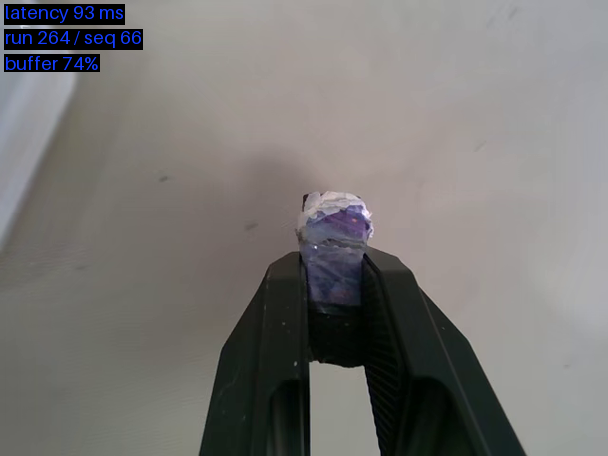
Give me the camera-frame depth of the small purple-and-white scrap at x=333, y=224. approx. 88 millimetres
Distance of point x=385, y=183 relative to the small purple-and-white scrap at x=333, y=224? approx. 57 millimetres
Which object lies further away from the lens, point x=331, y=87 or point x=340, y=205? point x=331, y=87
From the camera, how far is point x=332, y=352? approx. 82 millimetres
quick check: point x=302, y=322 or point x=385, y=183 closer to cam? point x=302, y=322
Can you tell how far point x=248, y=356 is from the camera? approx. 63 millimetres
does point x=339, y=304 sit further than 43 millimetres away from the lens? yep
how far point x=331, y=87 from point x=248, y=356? approx. 107 millimetres
